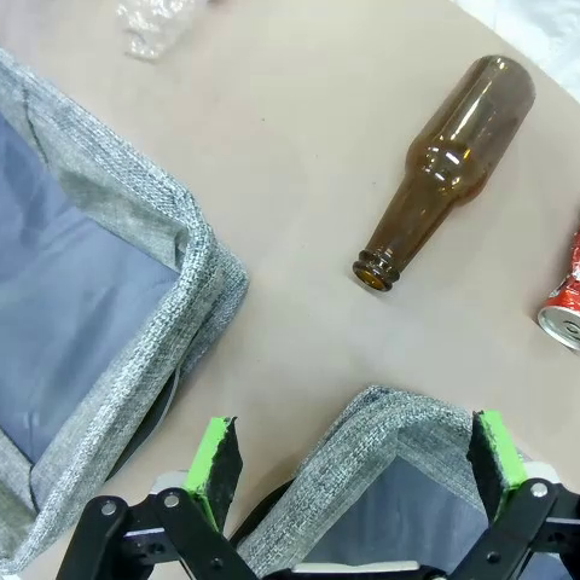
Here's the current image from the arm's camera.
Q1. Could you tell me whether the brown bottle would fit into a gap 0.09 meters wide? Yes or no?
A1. yes

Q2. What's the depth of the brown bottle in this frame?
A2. Its depth is about 0.253 meters.

